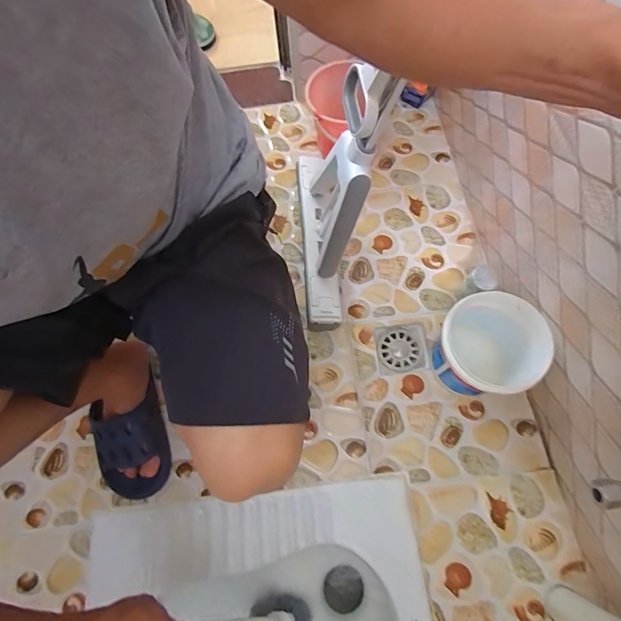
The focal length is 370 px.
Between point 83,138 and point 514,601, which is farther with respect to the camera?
point 514,601

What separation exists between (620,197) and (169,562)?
2.638 feet

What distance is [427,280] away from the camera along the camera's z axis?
0.757 m

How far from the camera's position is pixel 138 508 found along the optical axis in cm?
63.2

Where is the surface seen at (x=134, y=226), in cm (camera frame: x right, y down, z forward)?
(-14.4, -6.9, 30.5)

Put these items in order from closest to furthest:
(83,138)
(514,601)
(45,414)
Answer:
(83,138) < (45,414) < (514,601)

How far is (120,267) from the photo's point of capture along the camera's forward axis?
1.124 ft

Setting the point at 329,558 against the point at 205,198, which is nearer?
the point at 205,198

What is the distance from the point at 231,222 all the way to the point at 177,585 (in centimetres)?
57.1

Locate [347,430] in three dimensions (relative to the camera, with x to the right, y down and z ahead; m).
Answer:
(0.065, 0.213, 0.662)

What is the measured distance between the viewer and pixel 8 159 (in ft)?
0.631

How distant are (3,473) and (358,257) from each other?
0.766 m

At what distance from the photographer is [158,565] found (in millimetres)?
592

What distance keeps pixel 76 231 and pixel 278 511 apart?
0.535 m

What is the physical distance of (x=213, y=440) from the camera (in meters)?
0.372

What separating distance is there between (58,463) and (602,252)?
0.907 metres

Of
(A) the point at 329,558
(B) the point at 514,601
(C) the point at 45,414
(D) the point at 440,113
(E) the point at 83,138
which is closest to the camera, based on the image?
(E) the point at 83,138

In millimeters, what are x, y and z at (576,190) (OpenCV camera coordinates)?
(353, -159, 496)

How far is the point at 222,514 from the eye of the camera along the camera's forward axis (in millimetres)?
620

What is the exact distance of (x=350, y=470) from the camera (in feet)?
2.098

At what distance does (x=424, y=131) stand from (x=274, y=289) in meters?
0.686

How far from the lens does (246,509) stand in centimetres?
62.0

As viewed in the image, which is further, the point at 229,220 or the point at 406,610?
the point at 406,610
